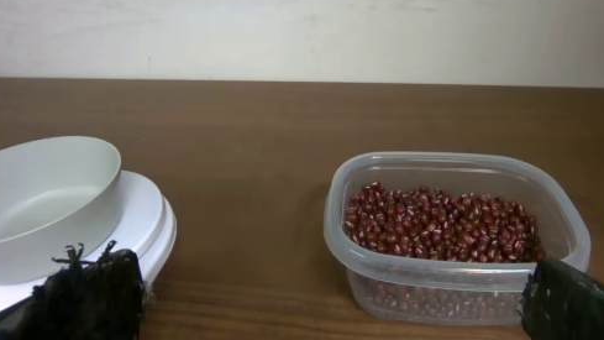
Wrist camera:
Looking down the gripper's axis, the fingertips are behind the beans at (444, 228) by 152 mm.
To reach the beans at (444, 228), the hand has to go right.
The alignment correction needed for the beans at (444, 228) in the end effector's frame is 71 mm right and 108 mm down.
